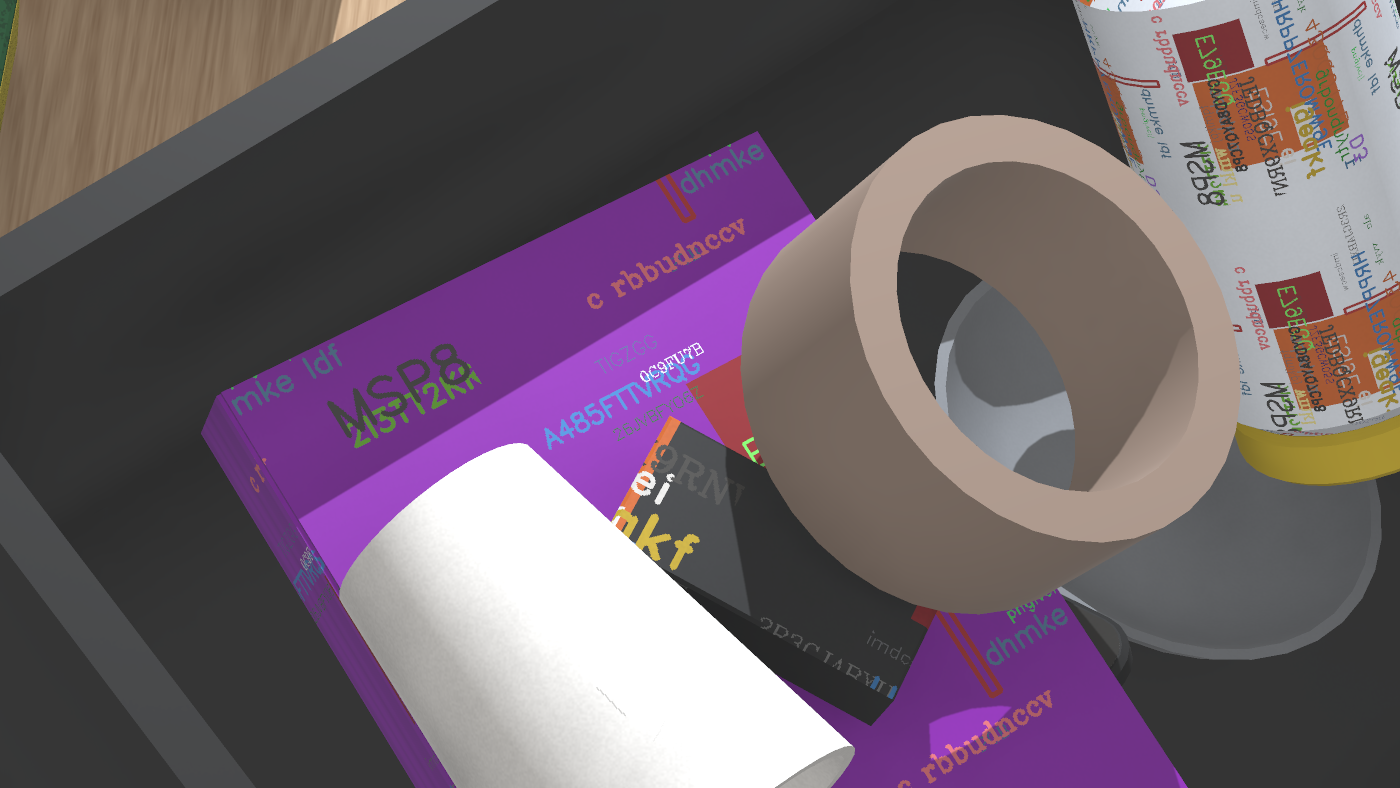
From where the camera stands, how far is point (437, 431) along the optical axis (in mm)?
677

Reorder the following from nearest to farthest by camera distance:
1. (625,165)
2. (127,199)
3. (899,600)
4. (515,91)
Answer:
(127,199) < (899,600) < (515,91) < (625,165)

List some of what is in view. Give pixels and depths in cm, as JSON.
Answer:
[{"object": "box", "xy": [768, 574], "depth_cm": 66.2}]

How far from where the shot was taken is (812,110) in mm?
855

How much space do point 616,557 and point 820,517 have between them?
5.5cm

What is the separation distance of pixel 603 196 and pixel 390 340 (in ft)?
0.523

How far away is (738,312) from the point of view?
710 millimetres

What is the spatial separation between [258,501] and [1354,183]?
0.865ft

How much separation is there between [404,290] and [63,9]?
12.7 centimetres

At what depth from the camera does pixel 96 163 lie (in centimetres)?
80.2

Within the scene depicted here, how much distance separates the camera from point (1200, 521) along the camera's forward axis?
31.14 inches

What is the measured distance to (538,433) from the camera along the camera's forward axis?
2.243 ft

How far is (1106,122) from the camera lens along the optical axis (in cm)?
87.6

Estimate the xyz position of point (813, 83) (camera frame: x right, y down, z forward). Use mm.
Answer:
(32, -87, 859)

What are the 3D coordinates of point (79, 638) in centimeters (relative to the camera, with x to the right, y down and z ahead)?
(-11.7, 4.6, 57.5)

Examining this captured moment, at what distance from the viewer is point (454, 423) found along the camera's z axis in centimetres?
67.9

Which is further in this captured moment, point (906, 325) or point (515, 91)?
point (906, 325)

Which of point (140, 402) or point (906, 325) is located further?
point (906, 325)
